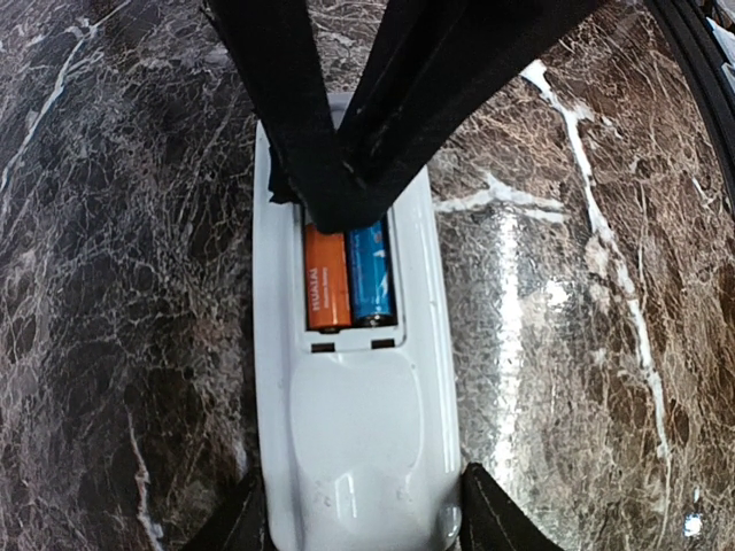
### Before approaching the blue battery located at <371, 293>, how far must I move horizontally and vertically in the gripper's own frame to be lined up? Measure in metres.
It's 0.001 metres right and 0.046 metres up.

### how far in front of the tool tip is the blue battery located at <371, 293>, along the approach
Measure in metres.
Close to 0.021 metres.

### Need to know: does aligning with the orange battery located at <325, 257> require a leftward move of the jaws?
yep

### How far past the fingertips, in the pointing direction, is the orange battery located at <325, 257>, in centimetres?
2.6 centimetres along the approach axis.

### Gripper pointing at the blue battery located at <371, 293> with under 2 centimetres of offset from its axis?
nope

